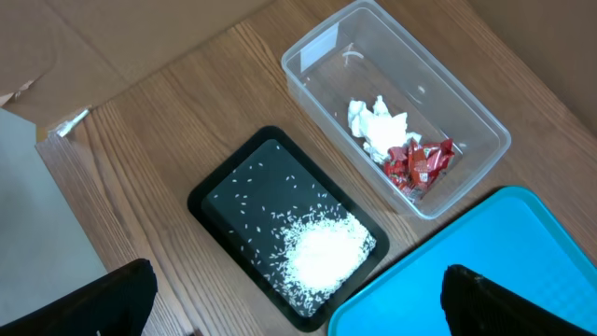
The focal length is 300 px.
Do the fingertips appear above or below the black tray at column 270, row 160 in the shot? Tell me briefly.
The fingertips appear below the black tray at column 270, row 160 in the shot.
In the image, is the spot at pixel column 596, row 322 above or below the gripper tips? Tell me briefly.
The spot at pixel column 596, row 322 appears below the gripper tips in the image.
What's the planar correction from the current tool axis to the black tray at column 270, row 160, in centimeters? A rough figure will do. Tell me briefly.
Move the gripper 5 cm left and 14 cm down.
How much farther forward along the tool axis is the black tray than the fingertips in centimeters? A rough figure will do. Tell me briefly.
The black tray: 39 cm.
